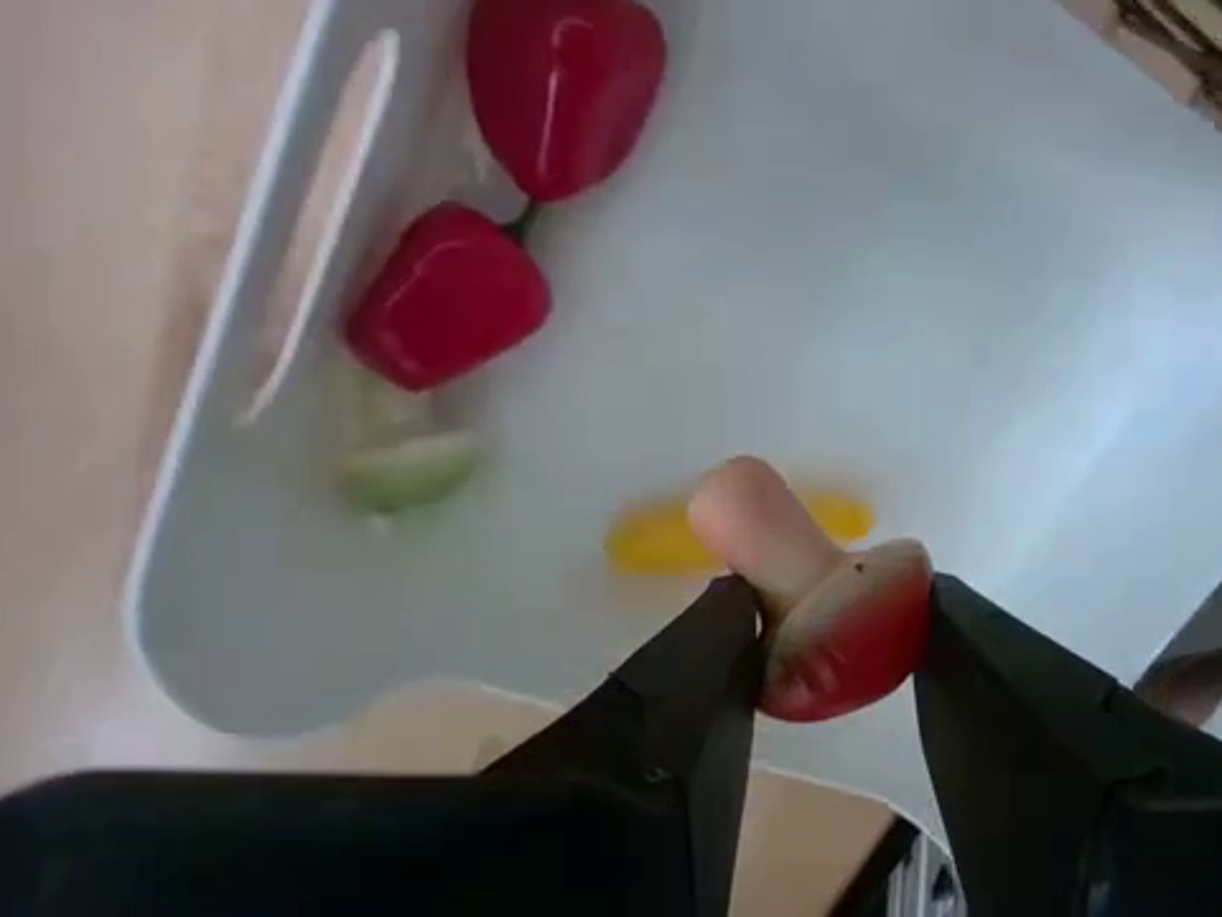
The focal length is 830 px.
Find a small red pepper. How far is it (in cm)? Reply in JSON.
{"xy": [563, 54], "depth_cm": 13.3}
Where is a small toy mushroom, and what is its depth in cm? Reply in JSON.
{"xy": [841, 597], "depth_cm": 9.4}
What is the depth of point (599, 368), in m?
0.186
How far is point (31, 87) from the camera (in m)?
0.141
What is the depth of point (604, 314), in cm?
18.1
